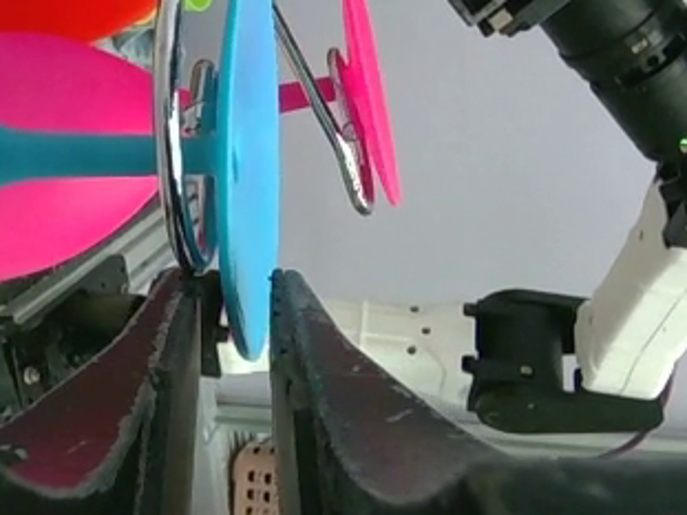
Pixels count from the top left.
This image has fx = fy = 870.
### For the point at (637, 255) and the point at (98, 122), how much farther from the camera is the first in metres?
0.311 metres

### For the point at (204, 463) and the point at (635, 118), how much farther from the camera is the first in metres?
0.604 metres

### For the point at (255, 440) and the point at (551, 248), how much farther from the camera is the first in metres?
0.193 metres

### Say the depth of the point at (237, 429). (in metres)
1.129 metres

